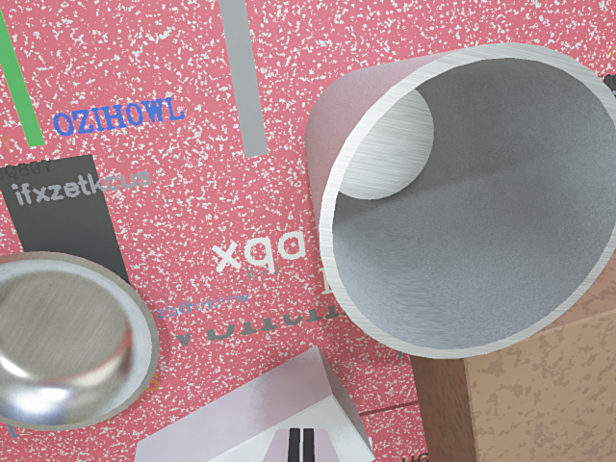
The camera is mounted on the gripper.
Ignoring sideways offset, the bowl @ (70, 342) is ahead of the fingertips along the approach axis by 96 millimetres.
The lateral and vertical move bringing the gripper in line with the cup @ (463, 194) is 58 millimetres to the right and 44 millimetres up.
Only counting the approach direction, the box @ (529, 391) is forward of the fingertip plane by 55 millimetres.
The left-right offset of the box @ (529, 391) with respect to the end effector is 78 millimetres to the right.
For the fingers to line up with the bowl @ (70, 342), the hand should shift 98 millimetres to the left.
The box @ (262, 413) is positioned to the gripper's left.
